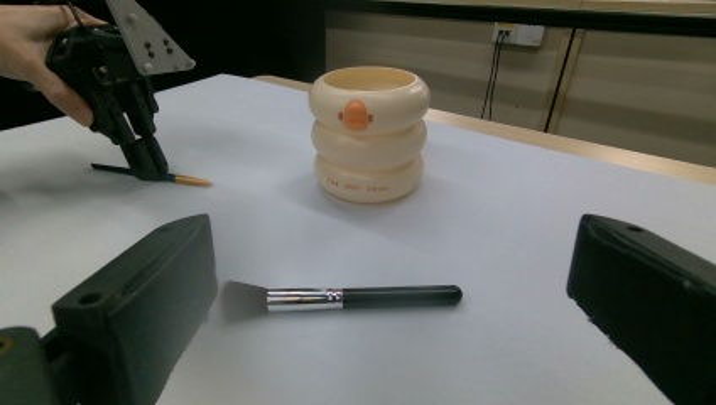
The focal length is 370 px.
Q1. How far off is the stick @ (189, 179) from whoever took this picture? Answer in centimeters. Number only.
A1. 36

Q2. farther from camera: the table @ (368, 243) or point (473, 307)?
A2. table @ (368, 243)

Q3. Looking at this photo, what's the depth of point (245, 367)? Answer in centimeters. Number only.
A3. 20

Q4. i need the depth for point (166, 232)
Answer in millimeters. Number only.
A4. 75

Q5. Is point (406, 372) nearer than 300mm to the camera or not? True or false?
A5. true

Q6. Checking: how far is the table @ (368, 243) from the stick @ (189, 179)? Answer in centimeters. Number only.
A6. 20

